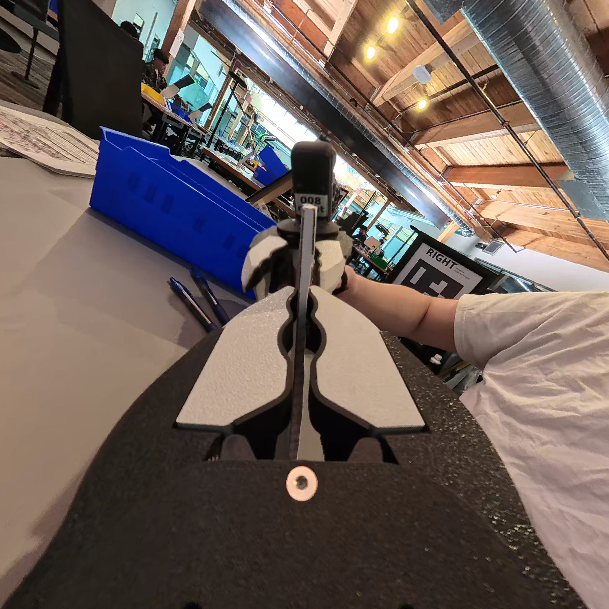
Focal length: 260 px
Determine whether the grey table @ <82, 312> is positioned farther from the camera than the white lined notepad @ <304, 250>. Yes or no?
yes
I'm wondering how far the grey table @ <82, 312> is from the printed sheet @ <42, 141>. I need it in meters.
0.432
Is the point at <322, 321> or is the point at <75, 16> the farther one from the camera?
point at <75, 16>
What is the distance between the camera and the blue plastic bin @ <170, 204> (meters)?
0.347
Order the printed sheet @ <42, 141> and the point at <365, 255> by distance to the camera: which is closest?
printed sheet @ <42, 141>
